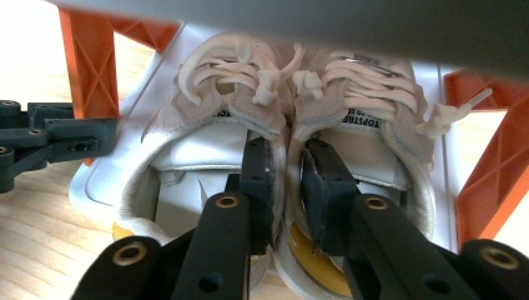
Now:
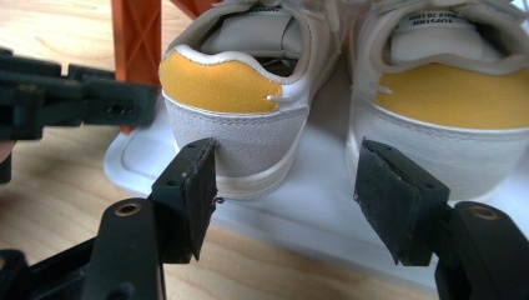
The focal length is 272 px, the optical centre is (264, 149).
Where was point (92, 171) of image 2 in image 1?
[60, 198]
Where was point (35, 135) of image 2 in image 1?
[7, 188]
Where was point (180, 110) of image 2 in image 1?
moved
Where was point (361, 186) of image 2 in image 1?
hidden
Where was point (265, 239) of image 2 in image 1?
hidden
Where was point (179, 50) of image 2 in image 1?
moved
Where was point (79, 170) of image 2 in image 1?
[46, 197]
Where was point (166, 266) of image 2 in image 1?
hidden
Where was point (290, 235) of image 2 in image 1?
hidden
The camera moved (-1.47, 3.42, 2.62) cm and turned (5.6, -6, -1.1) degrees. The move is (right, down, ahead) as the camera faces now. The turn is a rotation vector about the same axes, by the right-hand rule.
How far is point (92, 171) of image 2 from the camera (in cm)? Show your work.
Same point in image 1: (60, 198)
Lens distortion: small
Corrected for the turn = (60, 198) rotated by (-5.6, 6, 1.1) degrees = (97, 218)
Shift in y = 218 − 171 = 47 px
Pixels from centre = 218 − 149 = 69 px
Depth = (focal length × move down − pixels from centre × move ahead) ÷ shift = (272 × 3.42 − 69 × 2.62) ÷ 47 = (930.24 − 180.78) ÷ 47 = 749.46 ÷ 47 = 15.9 cm
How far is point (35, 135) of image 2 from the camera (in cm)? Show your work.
Same point in image 1: (7, 188)
Lens distortion: small
Corrected for the turn = (7, 188) rotated by (-5.6, 6, 1.1) degrees = (52, 207)
Shift in y = 207 − 135 = 72 px
Pixels from centre = 207 − 149 = 58 px
Depth = (focal length × move down − pixels from centre × move ahead) ÷ shift = (272 × 3.42 − 58 × 2.62) ÷ 72 = (930.24 − 151.96) ÷ 72 = 778.28 ÷ 72 = 10.8 cm
